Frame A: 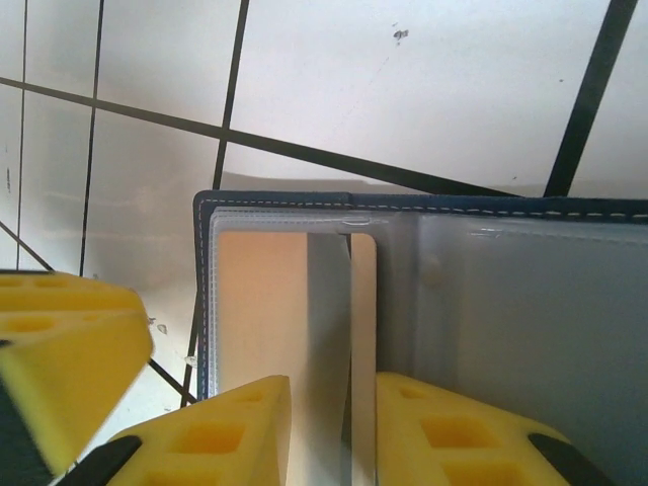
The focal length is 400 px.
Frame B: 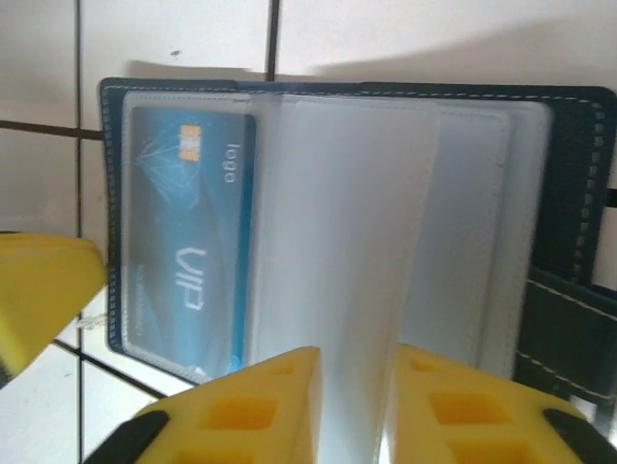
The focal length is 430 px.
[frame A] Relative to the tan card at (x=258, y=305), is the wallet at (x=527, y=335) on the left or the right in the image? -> right
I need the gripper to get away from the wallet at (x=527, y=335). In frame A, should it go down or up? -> down
